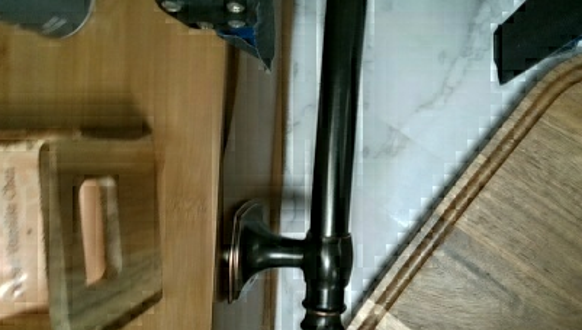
What's farther from the viewpoint: the spot at [19, 87] or the spot at [430, 141]? The spot at [430, 141]
Now determine: the spot at [475, 275] or the spot at [64, 66], which is farther from the camera? The spot at [475, 275]
How much farther from the camera is the spot at [296, 281] than the spot at [185, 246]? 12.0 cm
